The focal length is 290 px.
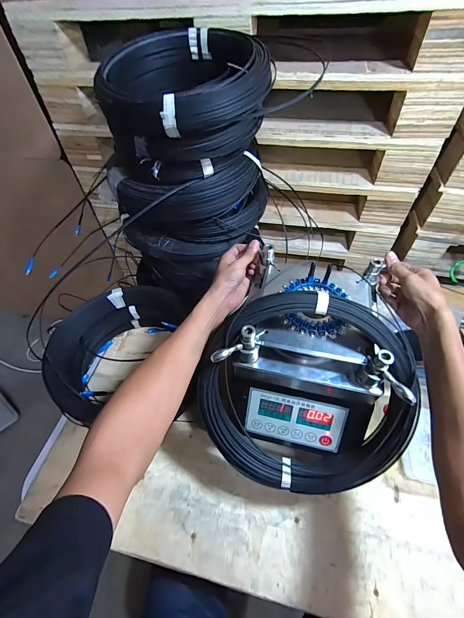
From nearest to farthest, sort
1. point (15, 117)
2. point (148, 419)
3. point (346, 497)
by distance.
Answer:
point (148, 419) < point (346, 497) < point (15, 117)

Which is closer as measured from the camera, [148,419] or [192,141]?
[148,419]

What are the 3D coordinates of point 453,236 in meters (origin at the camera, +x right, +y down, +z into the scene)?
(0.633, -0.206, 0.821)

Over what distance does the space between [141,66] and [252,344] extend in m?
0.59

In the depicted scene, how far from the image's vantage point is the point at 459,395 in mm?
333

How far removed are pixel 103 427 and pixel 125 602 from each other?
3.454 feet

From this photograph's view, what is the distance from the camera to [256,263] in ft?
1.73

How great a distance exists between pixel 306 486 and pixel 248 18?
868mm

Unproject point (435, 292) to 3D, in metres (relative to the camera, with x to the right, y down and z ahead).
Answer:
(0.296, -0.023, 0.416)

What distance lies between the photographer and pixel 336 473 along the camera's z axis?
0.42 m

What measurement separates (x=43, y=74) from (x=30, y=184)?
0.96 meters

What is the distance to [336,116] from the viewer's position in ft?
2.51

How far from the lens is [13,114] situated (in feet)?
4.08

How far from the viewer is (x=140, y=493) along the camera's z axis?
530mm

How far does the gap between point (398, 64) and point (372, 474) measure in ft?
2.70

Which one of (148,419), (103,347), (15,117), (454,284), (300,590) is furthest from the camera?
(15,117)

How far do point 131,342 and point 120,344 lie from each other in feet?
0.09

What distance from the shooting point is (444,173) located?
73.7cm

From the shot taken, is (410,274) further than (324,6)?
No

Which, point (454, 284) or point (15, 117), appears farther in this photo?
point (15, 117)

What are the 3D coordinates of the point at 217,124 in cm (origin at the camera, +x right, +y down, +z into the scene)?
(-2.5, -30.9, 48.0)

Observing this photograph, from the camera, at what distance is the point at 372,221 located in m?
0.85

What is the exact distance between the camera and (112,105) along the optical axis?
46.7cm
